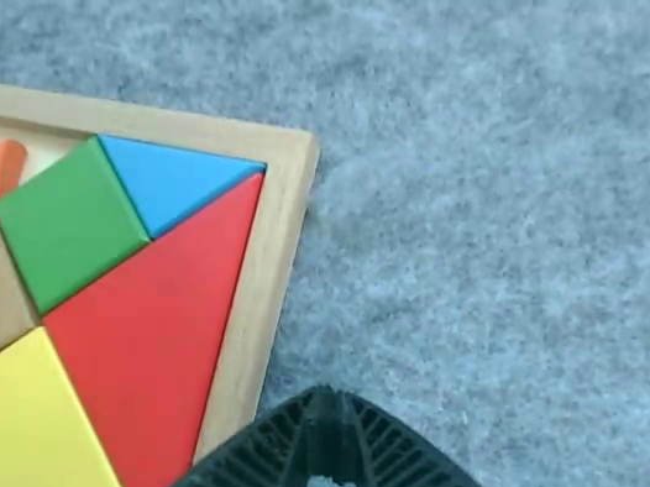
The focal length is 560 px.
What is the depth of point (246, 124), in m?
0.141
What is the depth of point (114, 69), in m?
0.161
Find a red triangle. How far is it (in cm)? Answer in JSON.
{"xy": [136, 336], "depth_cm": 13.6}
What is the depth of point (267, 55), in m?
0.153
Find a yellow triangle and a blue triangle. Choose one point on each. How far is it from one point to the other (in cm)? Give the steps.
Yellow triangle: pixel (35, 466), depth ≈ 13.6 cm
Blue triangle: pixel (169, 182), depth ≈ 14.1 cm
Gap in the image plane ≈ 7.7 cm
Depth gap = 14.1 − 13.6 = 0.5 cm
Distance = √(gap in the image plane² + depth gap²) = √(7.7² + 0.5²) = 7.7 cm
